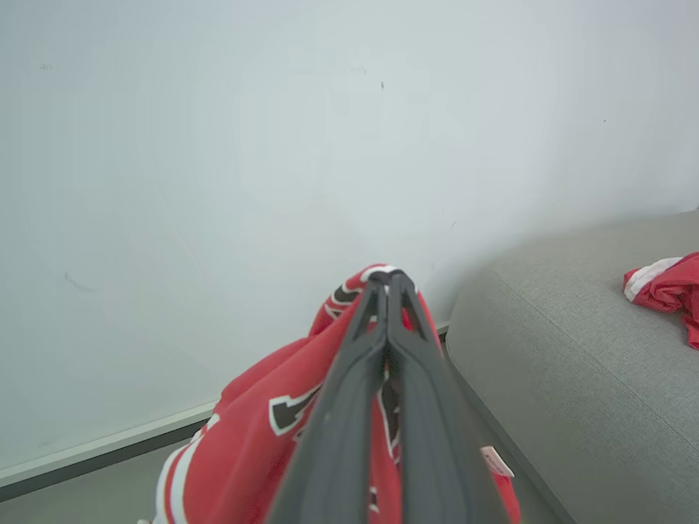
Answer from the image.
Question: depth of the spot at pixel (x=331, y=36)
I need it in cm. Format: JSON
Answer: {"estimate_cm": 43.4}

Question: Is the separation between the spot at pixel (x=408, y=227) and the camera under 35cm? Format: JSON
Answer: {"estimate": false}

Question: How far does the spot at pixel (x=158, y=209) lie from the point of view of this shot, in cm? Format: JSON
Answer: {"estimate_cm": 45.1}

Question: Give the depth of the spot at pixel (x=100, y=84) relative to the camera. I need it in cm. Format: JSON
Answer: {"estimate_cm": 37.0}

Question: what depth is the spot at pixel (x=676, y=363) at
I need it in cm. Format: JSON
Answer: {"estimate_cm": 40.3}

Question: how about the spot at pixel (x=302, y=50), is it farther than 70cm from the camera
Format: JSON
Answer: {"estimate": false}

